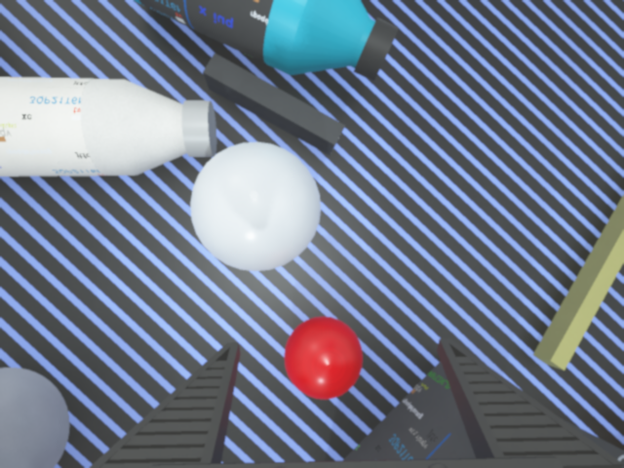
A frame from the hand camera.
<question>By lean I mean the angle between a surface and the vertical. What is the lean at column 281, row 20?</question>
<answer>about 44°</answer>
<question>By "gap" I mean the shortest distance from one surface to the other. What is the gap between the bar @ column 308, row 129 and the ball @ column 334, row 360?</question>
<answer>about 9.8 cm</answer>
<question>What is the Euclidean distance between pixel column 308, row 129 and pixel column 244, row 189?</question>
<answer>about 7.3 cm</answer>
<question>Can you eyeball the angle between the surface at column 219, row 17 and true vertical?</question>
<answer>about 21°</answer>
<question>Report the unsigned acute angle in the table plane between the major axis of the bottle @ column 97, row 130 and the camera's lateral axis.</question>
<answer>about 2°</answer>
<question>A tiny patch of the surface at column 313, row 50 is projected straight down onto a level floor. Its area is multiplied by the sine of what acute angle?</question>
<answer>about 21°</answer>
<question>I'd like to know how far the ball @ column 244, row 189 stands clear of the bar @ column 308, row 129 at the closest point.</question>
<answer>about 2.4 cm</answer>
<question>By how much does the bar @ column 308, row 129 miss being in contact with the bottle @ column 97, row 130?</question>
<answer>about 1.5 cm</answer>
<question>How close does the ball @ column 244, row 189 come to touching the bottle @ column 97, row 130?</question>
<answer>about 0.6 cm</answer>
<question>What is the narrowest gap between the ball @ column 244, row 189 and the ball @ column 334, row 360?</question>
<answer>about 3.3 cm</answer>
